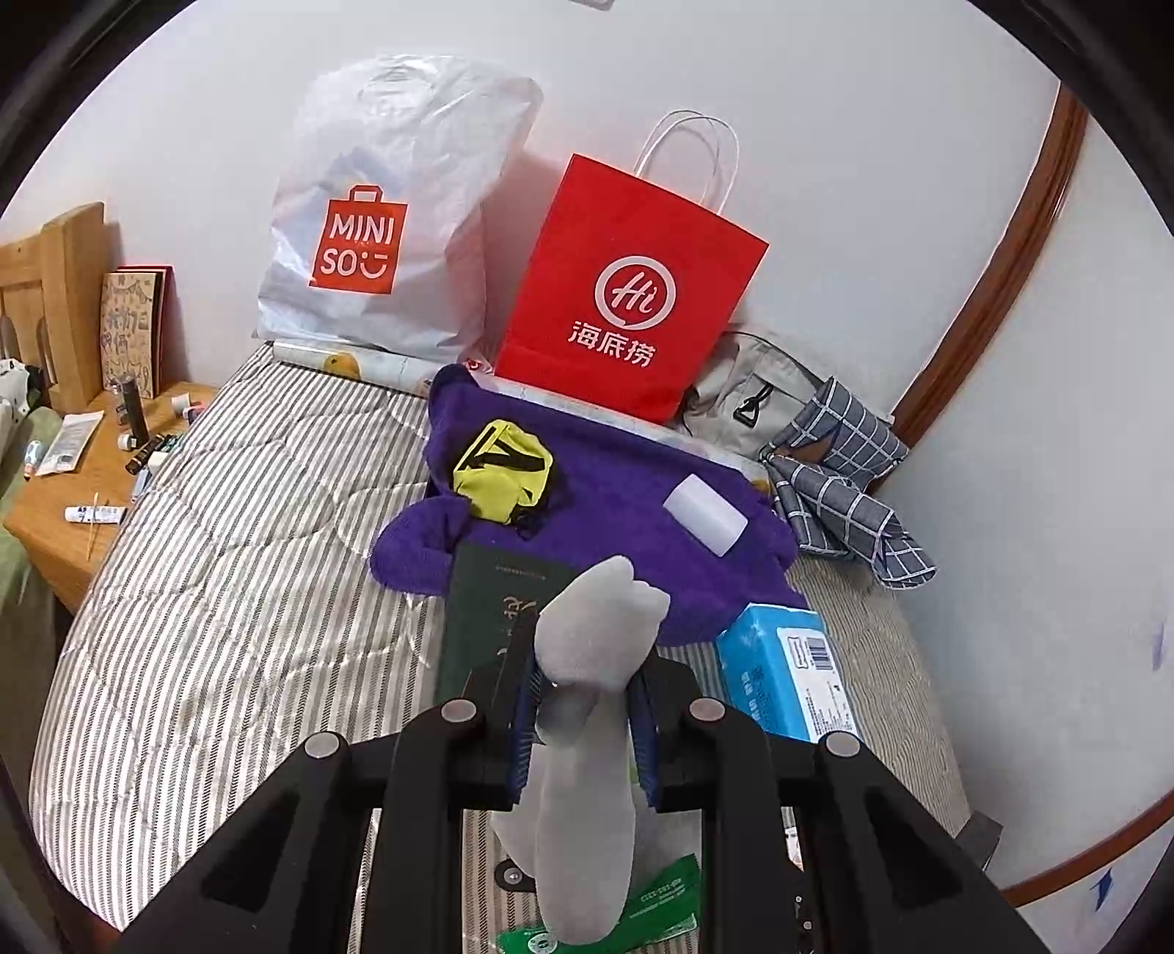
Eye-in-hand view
Seen from the camera, which direction should I sweep my arm to get from the white roll over to the dark green book: right or left?
left
Would the white roll need a longer hook than the dark green book to pull it in to the camera?
yes
